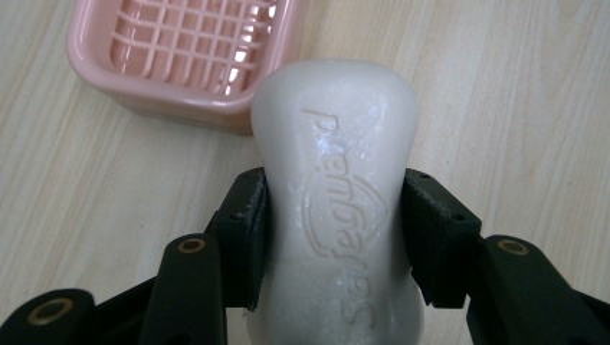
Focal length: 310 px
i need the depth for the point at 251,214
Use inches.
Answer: ~2.8 in
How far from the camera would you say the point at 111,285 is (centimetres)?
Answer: ~14.3 cm
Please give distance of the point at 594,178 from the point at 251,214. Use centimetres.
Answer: ~17.4 cm
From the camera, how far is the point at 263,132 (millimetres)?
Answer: ~82 mm
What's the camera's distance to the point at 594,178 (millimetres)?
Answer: ~151 mm
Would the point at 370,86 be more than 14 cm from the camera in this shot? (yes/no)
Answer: No
